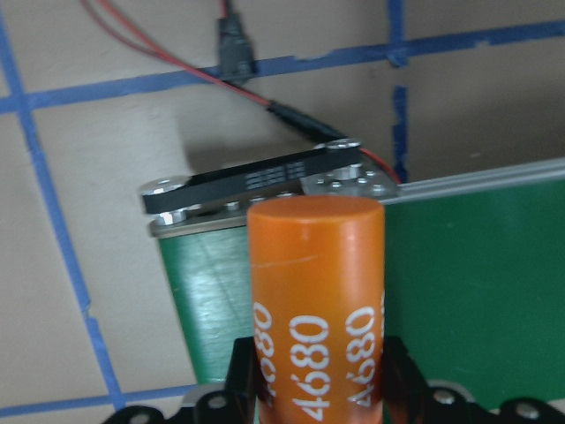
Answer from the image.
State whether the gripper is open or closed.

Closed around an object

What distance is the orange cylinder at pixel (313, 291) from the camera at (cm)?

Approx. 12.3 cm

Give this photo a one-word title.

Battery

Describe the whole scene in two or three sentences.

An orange cylinder printed with the number 4680 is held upright in front of the camera by dark gripper jaws. Behind it, a green panel with a metal edge and a black bar rests on a pale tiled surface marked with blue lines. Red and black wires with dark connectors lie near the top.

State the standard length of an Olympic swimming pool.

50 metres

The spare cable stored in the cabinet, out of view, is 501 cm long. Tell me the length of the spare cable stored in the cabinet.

501 cm

